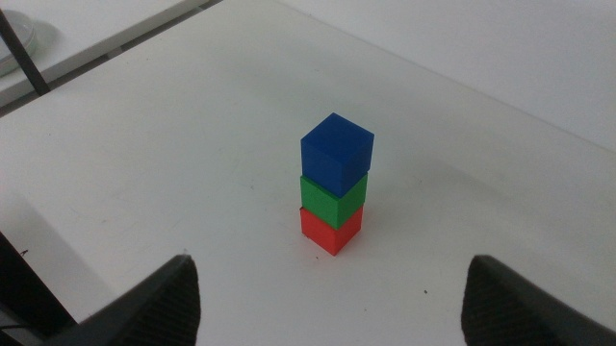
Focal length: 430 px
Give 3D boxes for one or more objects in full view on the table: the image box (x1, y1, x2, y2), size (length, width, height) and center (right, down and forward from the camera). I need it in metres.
- red cube: [300, 206, 363, 256]; [0.067, 0.036, 0.046]; [0.027, 0.067, 0.486] m

